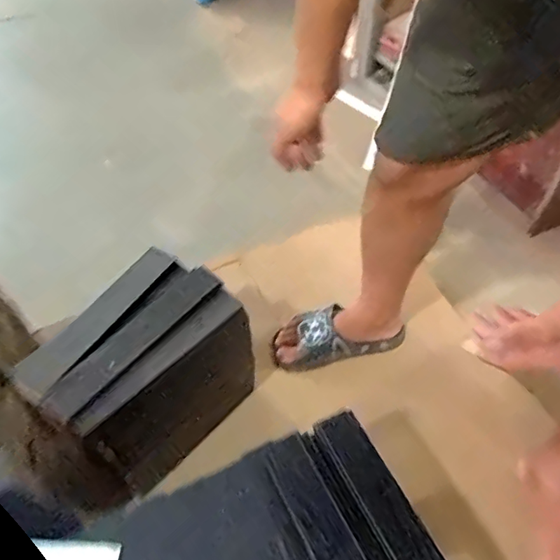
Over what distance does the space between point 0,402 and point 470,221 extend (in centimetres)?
127.7

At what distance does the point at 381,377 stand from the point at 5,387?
0.720 meters

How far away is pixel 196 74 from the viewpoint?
7.209 ft

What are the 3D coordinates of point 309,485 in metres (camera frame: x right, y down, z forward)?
(0.038, 0.263, 0.645)

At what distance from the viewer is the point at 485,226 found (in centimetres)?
148.1

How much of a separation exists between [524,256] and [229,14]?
6.343 feet

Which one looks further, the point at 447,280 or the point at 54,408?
the point at 447,280

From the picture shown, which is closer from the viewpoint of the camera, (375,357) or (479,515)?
(479,515)

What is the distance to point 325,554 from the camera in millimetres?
606

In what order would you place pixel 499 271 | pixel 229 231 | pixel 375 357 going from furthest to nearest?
pixel 229 231
pixel 499 271
pixel 375 357

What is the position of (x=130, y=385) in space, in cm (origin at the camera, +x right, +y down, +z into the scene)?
(-20.4, 14.4, 68.7)

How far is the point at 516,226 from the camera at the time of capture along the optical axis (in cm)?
147.6

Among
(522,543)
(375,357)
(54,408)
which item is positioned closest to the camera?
(54,408)

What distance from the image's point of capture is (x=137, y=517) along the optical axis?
25.18 inches

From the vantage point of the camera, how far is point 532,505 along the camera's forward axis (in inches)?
34.62

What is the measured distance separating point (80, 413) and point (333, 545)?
1.171 feet

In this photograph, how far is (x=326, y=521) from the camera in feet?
2.046

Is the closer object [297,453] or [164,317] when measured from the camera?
[297,453]

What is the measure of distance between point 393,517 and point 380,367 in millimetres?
514

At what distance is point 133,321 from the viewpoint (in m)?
0.737

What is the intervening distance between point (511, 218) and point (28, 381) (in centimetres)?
134.4

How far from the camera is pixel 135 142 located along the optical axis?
74.85 inches

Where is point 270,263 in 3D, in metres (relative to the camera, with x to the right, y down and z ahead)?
(-0.024, -0.042, 1.269)
